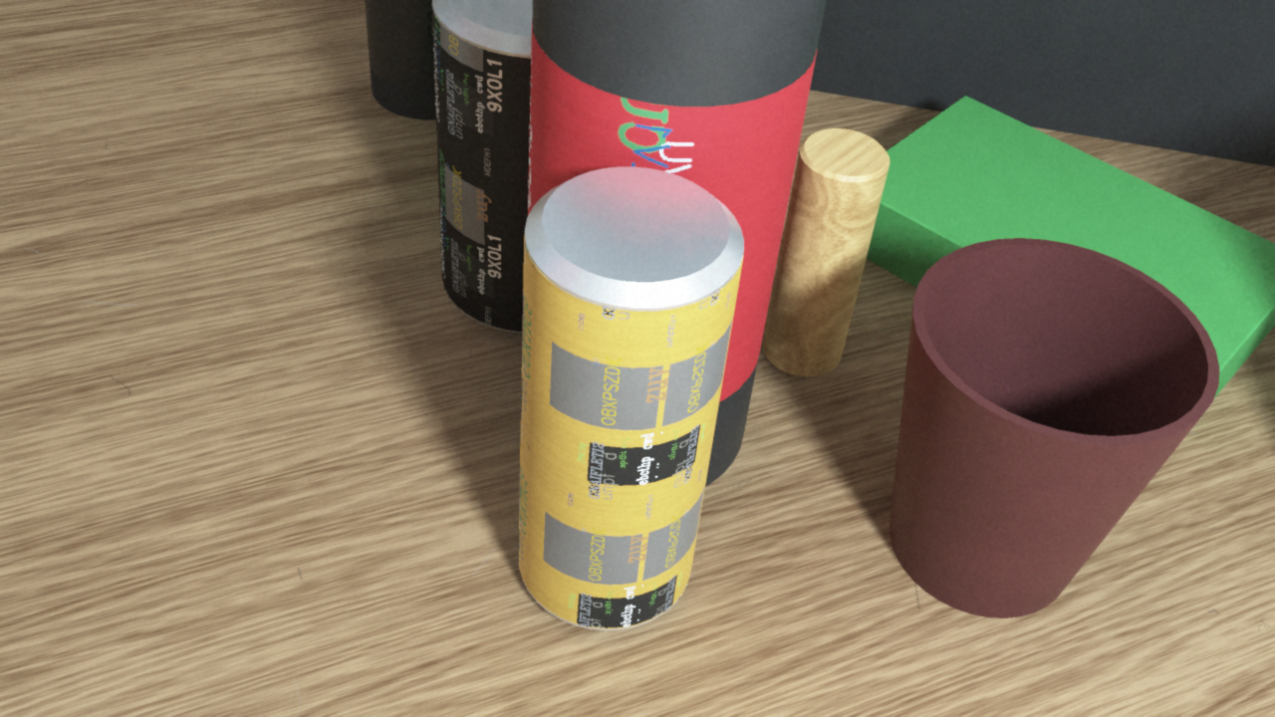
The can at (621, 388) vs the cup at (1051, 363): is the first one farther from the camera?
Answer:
nope
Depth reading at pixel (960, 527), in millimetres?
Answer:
376 millimetres
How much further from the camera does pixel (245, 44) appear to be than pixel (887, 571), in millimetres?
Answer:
195 millimetres
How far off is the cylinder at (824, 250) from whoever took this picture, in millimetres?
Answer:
433 millimetres
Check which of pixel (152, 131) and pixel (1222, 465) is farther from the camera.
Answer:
pixel (152, 131)
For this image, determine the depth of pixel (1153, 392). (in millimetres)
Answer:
383 millimetres
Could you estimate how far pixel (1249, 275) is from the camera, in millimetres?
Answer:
490 millimetres
